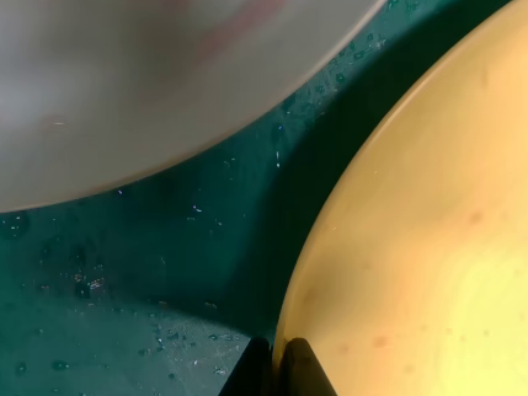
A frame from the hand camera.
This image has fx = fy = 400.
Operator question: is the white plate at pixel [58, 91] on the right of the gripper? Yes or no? no
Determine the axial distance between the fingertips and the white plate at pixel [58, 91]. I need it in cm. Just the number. 1.1
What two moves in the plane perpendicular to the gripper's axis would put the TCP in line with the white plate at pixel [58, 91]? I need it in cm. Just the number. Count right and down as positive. -4.2, -6.0
